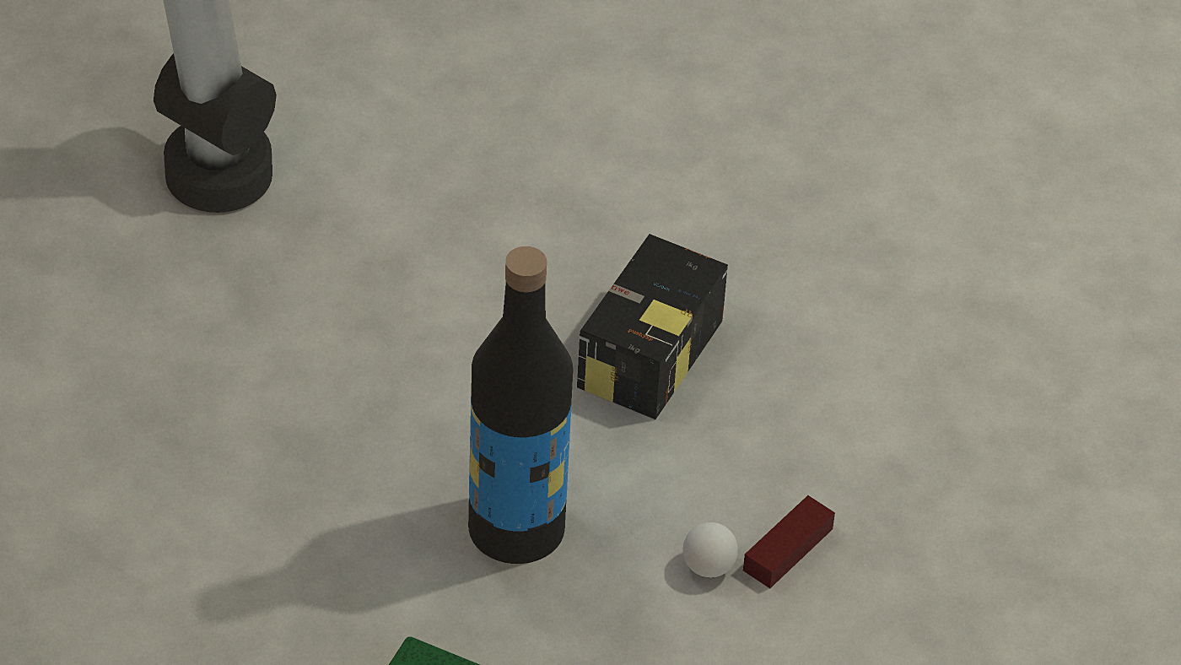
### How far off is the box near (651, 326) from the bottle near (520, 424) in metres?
About 0.24 metres.

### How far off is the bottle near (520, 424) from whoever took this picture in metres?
About 2.73 metres.

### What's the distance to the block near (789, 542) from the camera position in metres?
About 2.85 metres.

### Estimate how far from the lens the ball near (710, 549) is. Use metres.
About 2.82 metres.

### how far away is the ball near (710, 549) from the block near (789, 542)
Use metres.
About 0.07 metres.

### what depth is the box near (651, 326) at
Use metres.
About 2.93 metres.

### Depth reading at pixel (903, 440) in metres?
About 2.95 metres.

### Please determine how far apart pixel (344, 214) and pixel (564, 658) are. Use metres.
About 0.50 metres.

